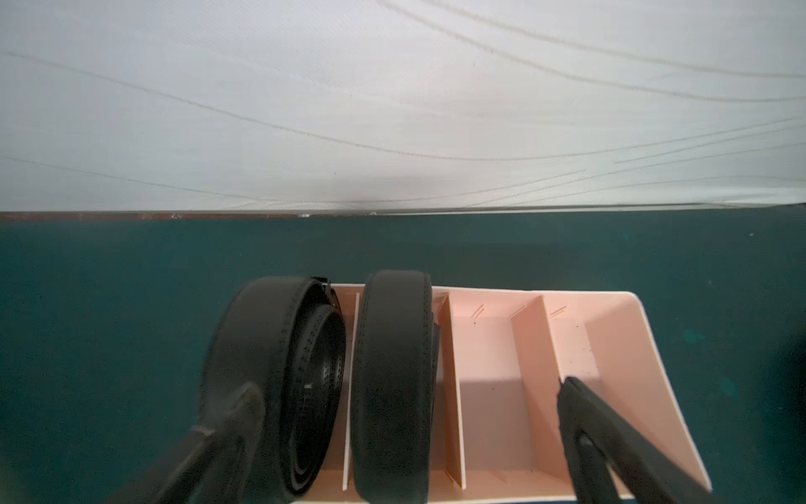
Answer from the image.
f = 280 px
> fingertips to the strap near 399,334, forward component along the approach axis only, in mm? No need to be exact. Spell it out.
Thirty-five millimetres
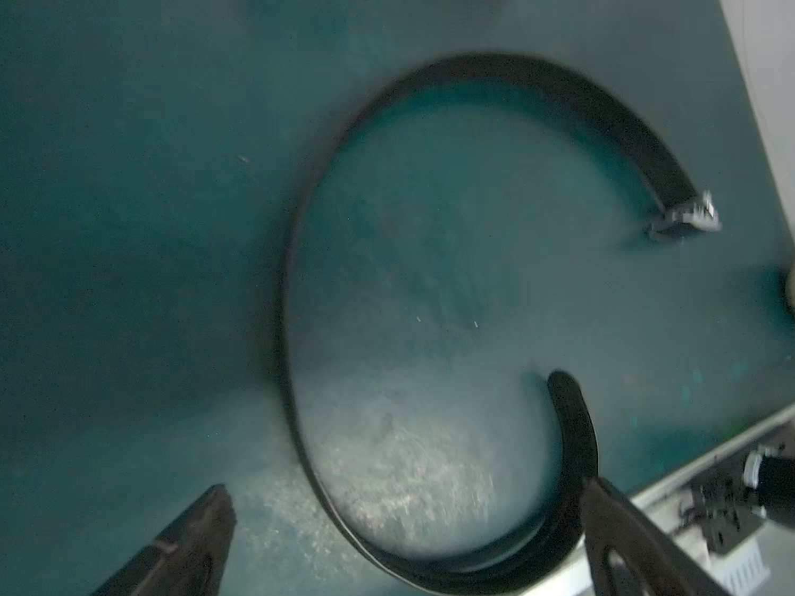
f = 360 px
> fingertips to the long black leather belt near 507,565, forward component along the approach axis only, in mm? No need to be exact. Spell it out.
Ninety-one millimetres
